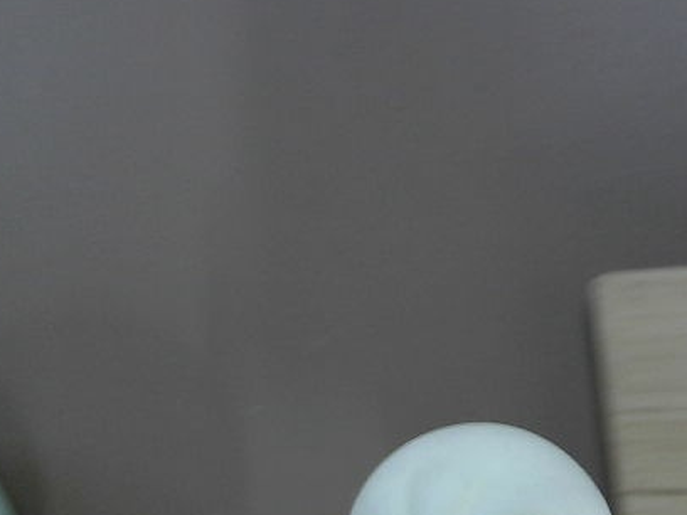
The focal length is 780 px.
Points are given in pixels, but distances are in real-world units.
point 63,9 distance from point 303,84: 11 cm
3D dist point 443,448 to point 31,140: 24 cm
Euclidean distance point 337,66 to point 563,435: 15 cm
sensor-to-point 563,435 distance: 24 cm
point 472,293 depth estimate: 26 cm
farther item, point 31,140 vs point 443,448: point 31,140
